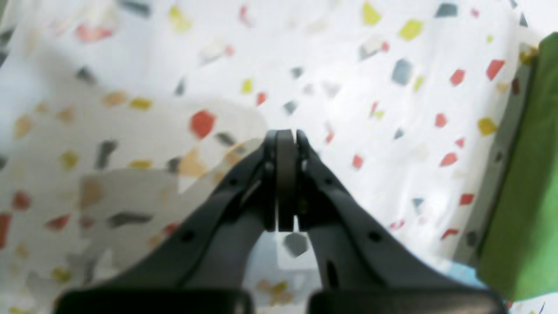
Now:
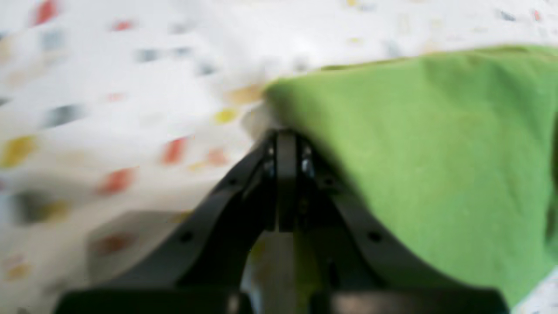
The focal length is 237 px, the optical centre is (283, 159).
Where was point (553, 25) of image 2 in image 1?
out of view
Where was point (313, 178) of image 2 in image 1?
on the gripper
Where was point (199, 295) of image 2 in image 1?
on the gripper
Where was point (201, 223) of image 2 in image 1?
on the gripper
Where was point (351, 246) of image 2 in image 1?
on the gripper
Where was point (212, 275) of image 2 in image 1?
on the gripper
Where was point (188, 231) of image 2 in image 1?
on the gripper
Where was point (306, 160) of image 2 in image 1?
on the gripper
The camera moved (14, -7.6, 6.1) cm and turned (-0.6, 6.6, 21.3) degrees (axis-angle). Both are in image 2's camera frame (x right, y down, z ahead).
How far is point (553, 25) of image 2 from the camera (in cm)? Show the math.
Match in image 1: out of view, so can't triangulate
Depth: about 18.2 cm
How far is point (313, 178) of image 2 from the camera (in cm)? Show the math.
Match in image 1: it moves with the camera, so can't triangulate
Depth: about 9.1 cm
